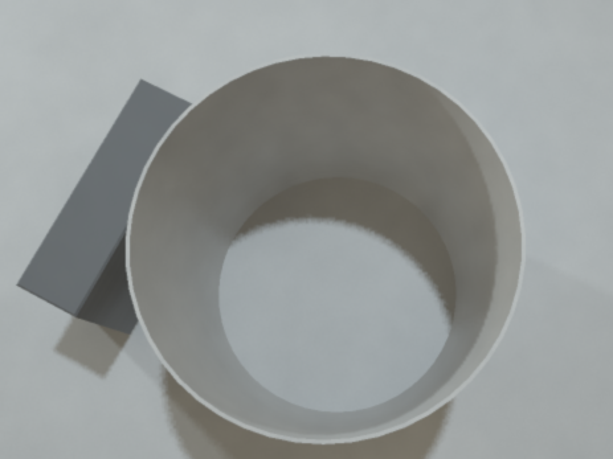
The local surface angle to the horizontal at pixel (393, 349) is 0 deg.
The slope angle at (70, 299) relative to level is 0 deg.
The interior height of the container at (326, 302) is 100 mm.
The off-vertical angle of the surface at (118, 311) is 0 deg.
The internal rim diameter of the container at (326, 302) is 114 mm.
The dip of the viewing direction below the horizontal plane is 76 deg.
